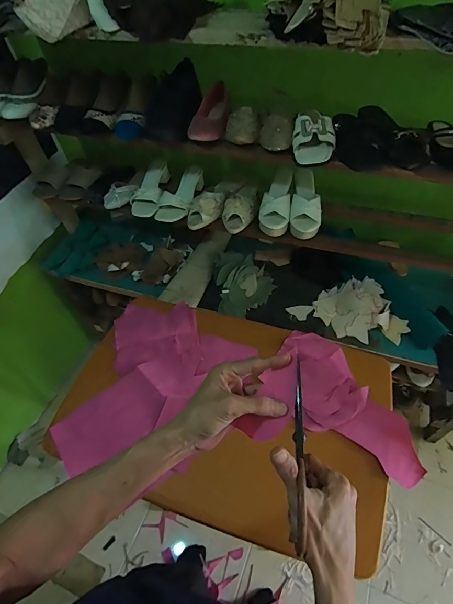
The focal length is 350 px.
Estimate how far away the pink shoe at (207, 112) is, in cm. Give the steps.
Edge pixels: (221, 80), (194, 141)
Physical size parallel to the image plane ~ 16.2 cm
Size in pixels = sqrt((221 - 194)**2 + (141 - 80)**2) = 67 px
Distance from the camera = focal length * physical size / size in pixels = 350 * 16.2 / 67 = 84.6 cm
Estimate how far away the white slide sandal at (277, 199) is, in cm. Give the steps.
Edge pixels: (279, 170), (274, 237)
Physical size parallel to the image plane ~ 19.0 cm
Size in pixels = sqrt((279 - 274)**2 + (237 - 170)**2) = 67 px
Distance from the camera = focal length * physical size / size in pixels = 350 * 19.0 / 67 = 99.3 cm
